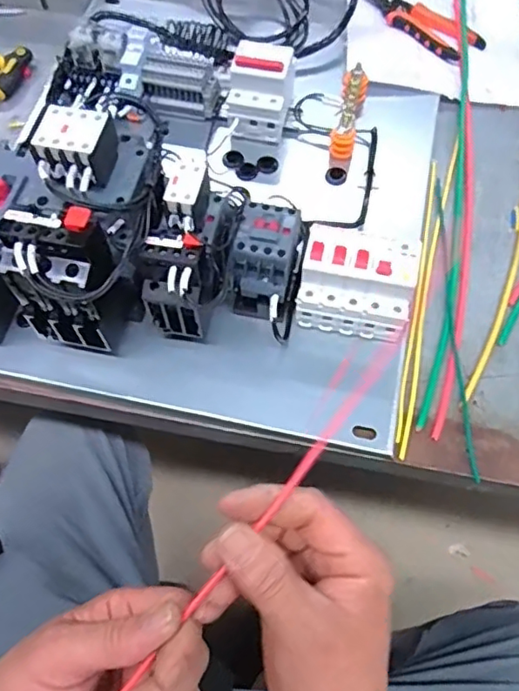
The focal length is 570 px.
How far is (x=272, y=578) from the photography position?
26.5 cm

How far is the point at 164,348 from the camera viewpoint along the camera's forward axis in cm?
50.5

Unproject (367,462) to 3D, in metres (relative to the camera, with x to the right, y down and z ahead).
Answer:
(0.091, 0.100, 0.479)

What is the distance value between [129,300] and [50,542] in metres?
0.257

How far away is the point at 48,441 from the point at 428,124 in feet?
1.778

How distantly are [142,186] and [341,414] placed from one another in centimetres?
23.7

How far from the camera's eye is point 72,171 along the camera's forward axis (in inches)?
16.40

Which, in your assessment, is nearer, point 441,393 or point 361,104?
point 441,393

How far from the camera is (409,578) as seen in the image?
976 mm

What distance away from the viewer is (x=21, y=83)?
0.660 meters

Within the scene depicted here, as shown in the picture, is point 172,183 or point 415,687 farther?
point 415,687

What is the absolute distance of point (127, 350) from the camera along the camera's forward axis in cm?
50.3

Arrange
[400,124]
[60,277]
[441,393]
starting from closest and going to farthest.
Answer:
[60,277] < [441,393] < [400,124]

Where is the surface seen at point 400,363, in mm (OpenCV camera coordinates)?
(121, 16, 493)

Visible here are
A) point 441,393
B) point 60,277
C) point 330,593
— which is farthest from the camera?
point 441,393

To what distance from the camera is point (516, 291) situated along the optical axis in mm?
529

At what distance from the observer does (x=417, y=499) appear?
1.001 m

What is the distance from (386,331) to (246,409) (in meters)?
0.136

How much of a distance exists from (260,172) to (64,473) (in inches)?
14.71

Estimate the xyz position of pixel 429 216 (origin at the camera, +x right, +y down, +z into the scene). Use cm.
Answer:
(16.9, -12.6, 57.5)

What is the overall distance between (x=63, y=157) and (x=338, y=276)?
22.1 cm

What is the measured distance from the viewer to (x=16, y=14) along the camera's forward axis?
0.724 meters
